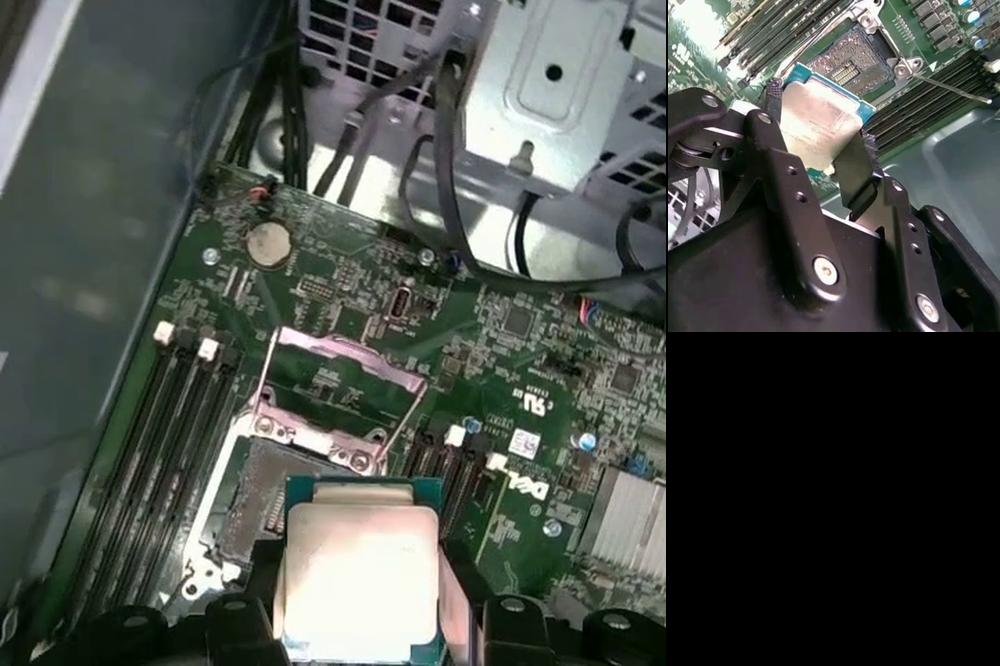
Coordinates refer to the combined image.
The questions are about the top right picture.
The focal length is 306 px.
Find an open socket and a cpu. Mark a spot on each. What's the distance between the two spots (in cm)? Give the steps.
Open socket: at (854, 58), depth ~ 22.9 cm
Cpu: at (817, 128), depth ~ 15.1 cm
Difference across the image ~ 6.6 cm
Depth difference = 22.9 - 15.1 = 7.8 cm
Straight-line distance = sqrt(difference across the image**2 + depth difference**2) = sqrt(6.6**2 + 7.8**2) = 10.2 cm
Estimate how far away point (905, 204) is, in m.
0.108
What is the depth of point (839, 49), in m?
0.225
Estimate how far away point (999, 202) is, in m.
0.183
